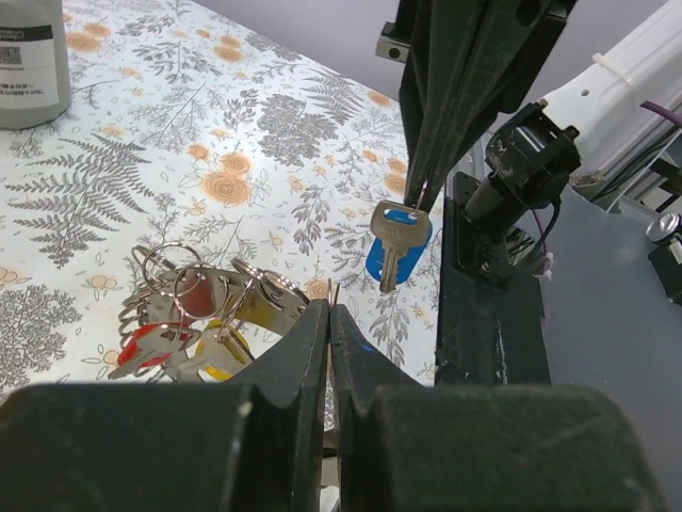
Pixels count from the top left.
Which is farther from the spot the photo was taken from, the blue-headed key near column 400, row 240 or the spot at pixel column 348, row 370?
The blue-headed key near column 400, row 240.
Which is farther from the spot the photo was taken from, the red-tagged key near column 144, row 344 or the spot at pixel column 588, row 376?
The spot at pixel column 588, row 376.
Which is farther from the spot the photo was taken from, the spot at pixel column 80, row 347 or the spot at pixel column 456, row 346?
The spot at pixel column 456, row 346.
